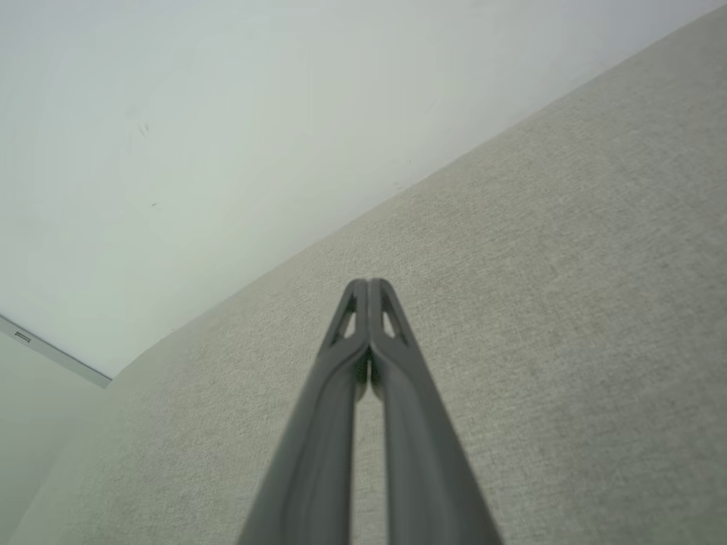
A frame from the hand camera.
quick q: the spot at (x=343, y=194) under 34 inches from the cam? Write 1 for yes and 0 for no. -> 1
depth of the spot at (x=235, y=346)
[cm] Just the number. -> 40.0
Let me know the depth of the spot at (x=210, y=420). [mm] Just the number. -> 326
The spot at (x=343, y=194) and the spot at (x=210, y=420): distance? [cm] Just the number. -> 41.0
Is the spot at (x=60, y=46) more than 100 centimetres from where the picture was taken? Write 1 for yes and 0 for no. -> 0
